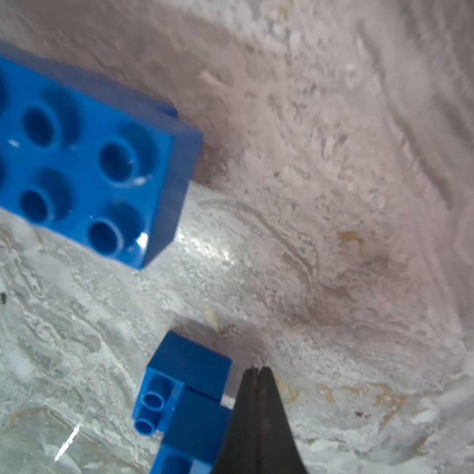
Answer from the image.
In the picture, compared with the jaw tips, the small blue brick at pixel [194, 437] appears lower.
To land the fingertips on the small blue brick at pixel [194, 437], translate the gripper 21 mm left, 12 mm down and 10 mm back.
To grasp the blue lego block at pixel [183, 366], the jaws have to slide left.
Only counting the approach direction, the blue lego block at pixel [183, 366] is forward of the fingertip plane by 12 mm.
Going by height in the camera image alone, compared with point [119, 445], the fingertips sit higher.
